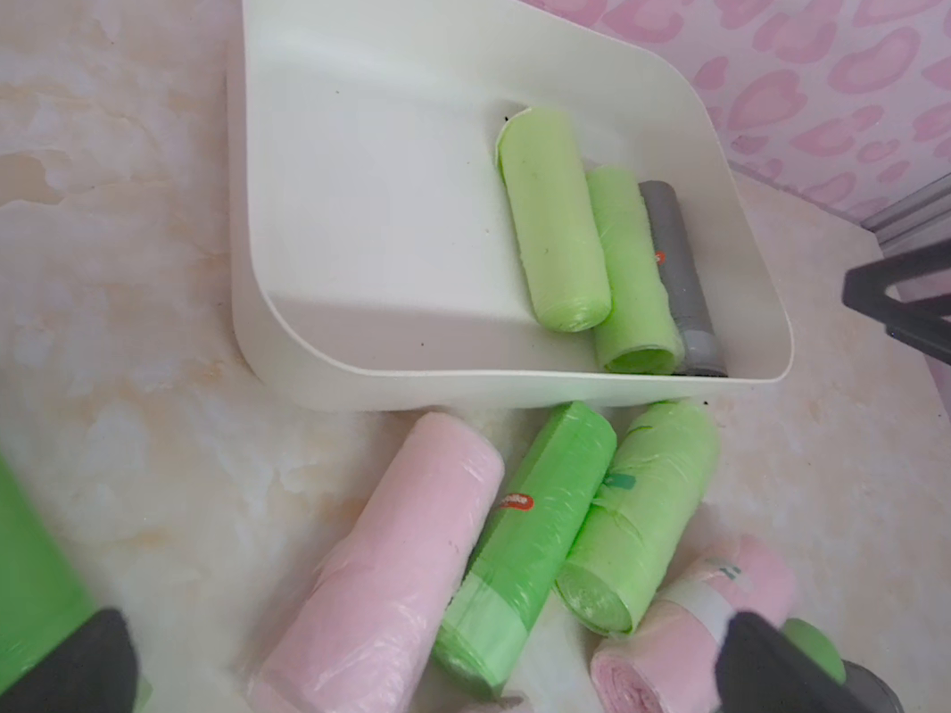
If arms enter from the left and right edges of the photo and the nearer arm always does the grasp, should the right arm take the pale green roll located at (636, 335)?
Yes.
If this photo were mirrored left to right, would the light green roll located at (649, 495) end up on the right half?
No.
